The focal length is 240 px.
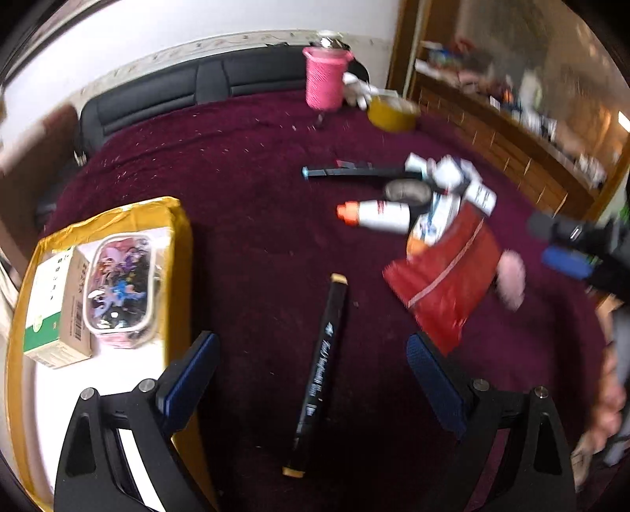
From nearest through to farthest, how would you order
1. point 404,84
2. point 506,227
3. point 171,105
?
point 506,227 < point 171,105 < point 404,84

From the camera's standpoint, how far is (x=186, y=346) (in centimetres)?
14.4

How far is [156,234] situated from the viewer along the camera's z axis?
183 millimetres

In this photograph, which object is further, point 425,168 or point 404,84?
point 404,84

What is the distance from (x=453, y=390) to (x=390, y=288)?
13.8cm

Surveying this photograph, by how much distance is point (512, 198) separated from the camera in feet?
1.042

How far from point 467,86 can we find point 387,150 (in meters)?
1.047

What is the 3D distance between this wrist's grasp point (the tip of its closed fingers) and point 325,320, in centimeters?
3.7

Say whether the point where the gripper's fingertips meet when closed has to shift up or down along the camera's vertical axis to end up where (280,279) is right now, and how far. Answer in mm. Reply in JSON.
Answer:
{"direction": "up", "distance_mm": 23}

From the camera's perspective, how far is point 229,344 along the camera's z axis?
0.160m

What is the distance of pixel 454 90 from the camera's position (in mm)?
798

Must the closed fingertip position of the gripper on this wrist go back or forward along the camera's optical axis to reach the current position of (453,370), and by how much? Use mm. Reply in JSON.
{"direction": "back", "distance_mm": 58}

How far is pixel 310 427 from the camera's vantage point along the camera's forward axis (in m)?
0.125

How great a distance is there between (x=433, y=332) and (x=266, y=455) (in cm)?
14.6

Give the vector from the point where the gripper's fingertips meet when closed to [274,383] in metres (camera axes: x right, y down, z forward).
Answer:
(-0.026, 0.044, 0.016)

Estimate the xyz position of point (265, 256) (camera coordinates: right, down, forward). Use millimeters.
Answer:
(-42, -8, 209)

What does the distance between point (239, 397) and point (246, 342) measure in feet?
0.134

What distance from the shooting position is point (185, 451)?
0.288 ft

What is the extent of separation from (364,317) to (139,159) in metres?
0.434

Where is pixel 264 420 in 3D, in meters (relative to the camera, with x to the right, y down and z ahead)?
(-0.032, 0.100, 0.131)

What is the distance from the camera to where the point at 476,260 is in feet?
0.620

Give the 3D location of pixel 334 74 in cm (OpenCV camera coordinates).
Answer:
(4.0, -38.5, 37.6)

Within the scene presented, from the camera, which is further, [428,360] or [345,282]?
[345,282]

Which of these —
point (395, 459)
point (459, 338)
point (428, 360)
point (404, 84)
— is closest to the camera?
point (428, 360)

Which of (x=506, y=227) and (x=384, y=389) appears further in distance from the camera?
(x=506, y=227)

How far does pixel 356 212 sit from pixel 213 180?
0.183 metres

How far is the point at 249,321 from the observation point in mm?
172
